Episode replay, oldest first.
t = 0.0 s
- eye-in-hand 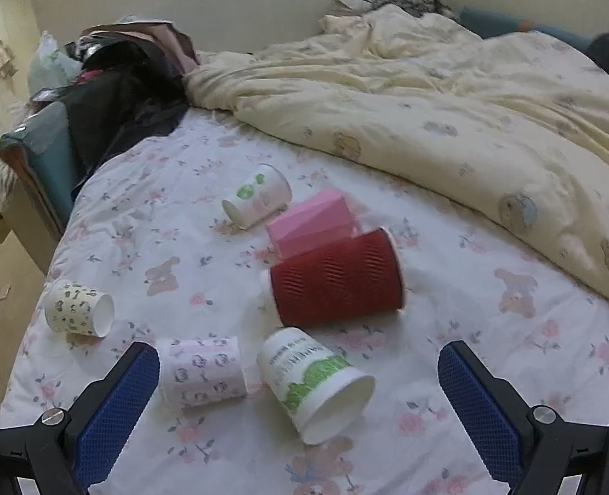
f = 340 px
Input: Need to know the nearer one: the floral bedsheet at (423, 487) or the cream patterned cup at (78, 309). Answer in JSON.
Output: {"value": "floral bedsheet"}
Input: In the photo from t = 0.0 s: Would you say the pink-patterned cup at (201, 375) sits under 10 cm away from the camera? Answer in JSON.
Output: {"value": false}
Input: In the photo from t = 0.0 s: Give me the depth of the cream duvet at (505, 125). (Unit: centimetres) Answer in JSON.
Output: {"value_cm": 46.8}
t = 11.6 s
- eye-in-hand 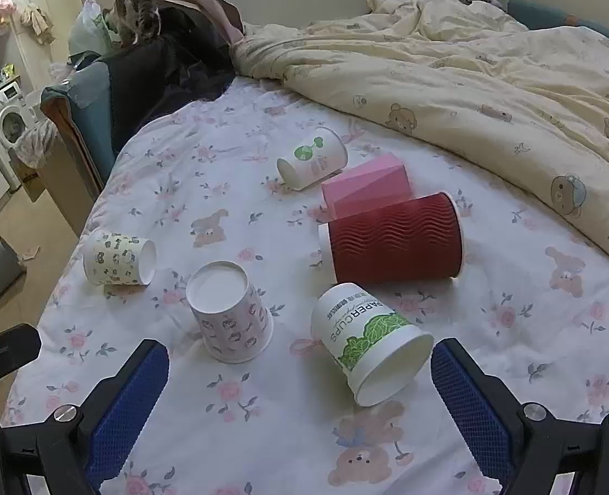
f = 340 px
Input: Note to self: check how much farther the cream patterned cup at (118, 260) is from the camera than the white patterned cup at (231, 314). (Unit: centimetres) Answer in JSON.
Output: {"value_cm": 8.0}
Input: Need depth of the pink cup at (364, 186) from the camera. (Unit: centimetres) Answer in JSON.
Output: {"value_cm": 37.7}
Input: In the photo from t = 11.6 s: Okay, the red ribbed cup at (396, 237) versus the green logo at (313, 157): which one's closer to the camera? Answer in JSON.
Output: {"value": "red ribbed cup"}
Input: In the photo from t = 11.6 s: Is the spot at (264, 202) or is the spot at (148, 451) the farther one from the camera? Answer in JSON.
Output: {"value": "spot at (264, 202)"}
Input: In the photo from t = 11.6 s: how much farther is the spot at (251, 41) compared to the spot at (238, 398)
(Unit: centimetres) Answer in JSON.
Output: {"value_cm": 61.7}
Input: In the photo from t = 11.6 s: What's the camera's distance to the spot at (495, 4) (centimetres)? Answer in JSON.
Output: {"value_cm": 106.7}
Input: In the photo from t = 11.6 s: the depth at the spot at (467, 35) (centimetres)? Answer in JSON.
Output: {"value_cm": 77.7}
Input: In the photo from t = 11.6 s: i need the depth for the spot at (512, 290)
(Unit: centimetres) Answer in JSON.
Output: {"value_cm": 28.2}
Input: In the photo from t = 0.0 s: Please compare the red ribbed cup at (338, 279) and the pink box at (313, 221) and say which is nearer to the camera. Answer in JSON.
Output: {"value": "red ribbed cup"}
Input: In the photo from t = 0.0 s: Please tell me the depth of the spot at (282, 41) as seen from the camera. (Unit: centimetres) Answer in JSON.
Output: {"value_cm": 136.8}
